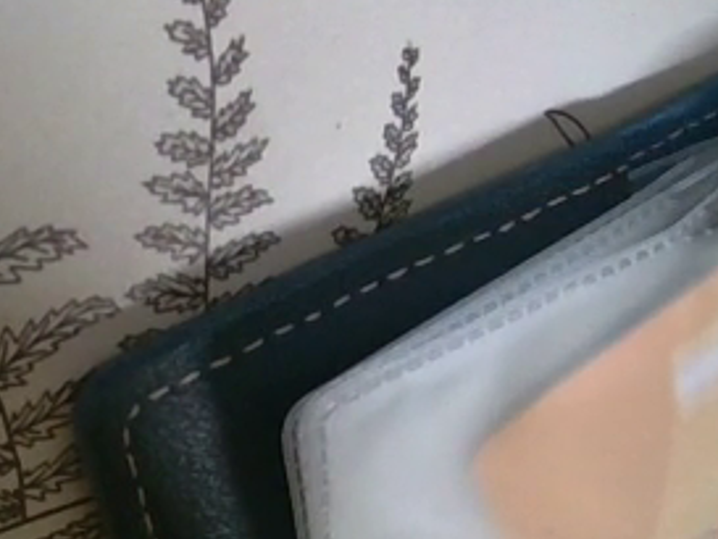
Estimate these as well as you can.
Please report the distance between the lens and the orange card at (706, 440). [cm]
11.0 cm or so.
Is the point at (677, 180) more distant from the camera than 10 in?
no
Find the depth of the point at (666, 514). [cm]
Approximately 11.2 cm.
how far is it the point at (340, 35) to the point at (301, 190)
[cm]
Somewhere around 1.3 cm.
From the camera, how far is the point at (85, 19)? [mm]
68 mm.
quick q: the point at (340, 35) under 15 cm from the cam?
yes
